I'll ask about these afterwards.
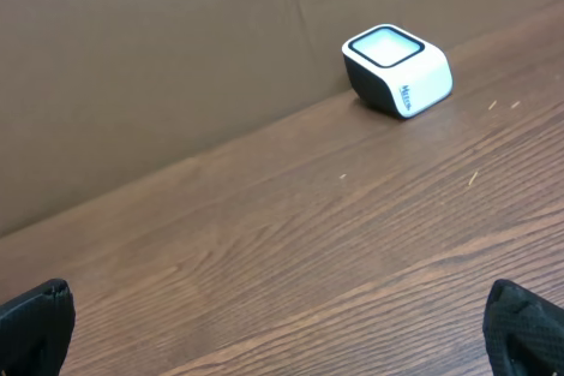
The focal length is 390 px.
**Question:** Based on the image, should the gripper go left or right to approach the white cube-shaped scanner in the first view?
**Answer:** Right.

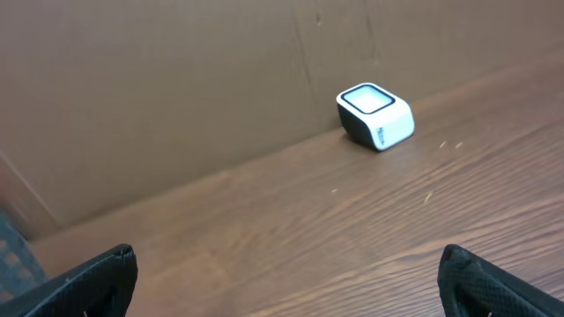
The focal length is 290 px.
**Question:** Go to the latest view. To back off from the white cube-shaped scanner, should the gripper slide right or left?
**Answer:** Left.

